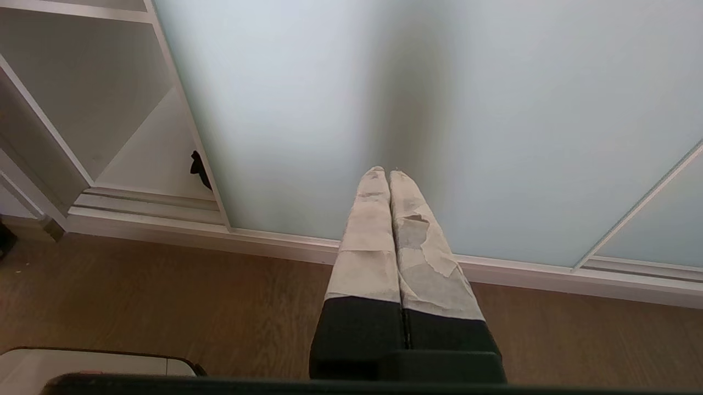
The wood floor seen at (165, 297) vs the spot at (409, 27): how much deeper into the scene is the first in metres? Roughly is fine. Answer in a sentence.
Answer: Depth-wise, the wood floor seen at (165, 297) exceeds the spot at (409, 27) by 0.33 m.
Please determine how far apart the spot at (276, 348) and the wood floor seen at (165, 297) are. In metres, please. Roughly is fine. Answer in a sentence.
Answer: Measured point to point, the spot at (276, 348) and the wood floor seen at (165, 297) are 0.28 m apart.
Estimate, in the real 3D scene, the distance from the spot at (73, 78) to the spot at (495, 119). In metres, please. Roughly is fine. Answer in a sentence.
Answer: Going straight from the spot at (73, 78) to the spot at (495, 119) covers 0.91 m.
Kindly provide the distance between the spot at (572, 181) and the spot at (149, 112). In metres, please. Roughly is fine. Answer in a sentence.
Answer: The segment joining the spot at (572, 181) and the spot at (149, 112) has a length of 1.12 m.
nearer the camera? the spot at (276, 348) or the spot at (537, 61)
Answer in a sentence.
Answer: Of the spot at (276, 348) and the spot at (537, 61), the shallower in depth is the spot at (537, 61).
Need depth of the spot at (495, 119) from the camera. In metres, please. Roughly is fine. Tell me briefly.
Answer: The spot at (495, 119) is at a depth of 0.55 m.
